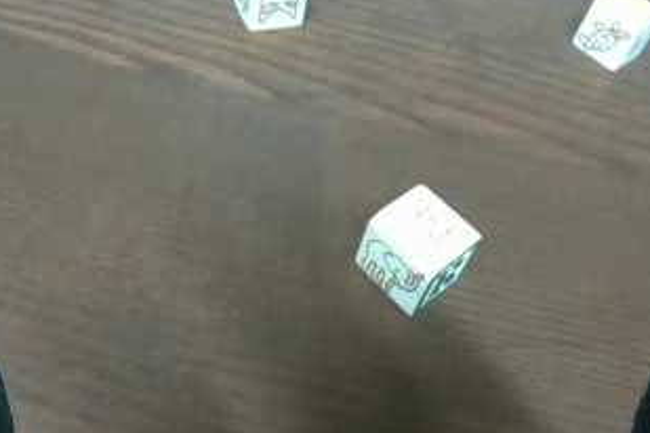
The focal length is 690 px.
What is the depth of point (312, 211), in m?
0.28
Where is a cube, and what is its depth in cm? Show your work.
Location: (417, 249)
Opposite edges: (378, 285), (452, 211)
Apparent size = sqrt((452 - 378)**2 + (285 - 211)**2) = 105 px
Actual size ~ 3.8 cm
Depth = focal length * actual size / apparent size = 690 * 3.8 / 105 = 25.0 cm
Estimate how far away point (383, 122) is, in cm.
31.6
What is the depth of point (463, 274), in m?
0.27
